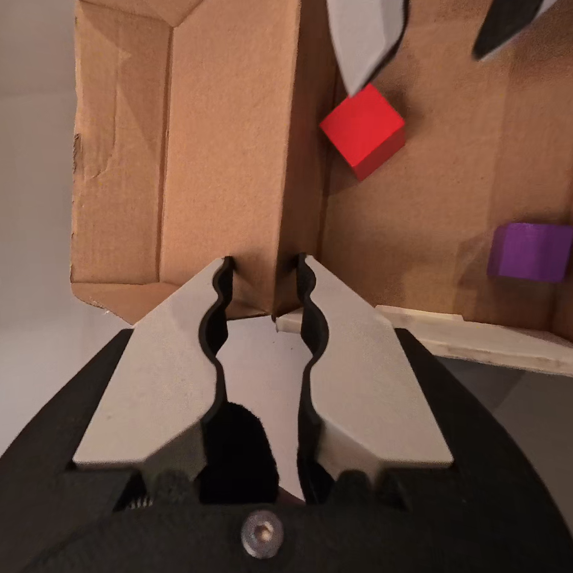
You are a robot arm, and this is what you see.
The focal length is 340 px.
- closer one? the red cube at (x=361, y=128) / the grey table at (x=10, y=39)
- The red cube, it seems.
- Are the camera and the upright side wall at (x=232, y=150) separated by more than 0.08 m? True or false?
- true
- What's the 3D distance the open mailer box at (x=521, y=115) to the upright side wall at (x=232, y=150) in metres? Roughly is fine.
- ~0.12 m
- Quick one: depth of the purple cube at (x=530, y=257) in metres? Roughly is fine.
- Maybe 0.13 m.
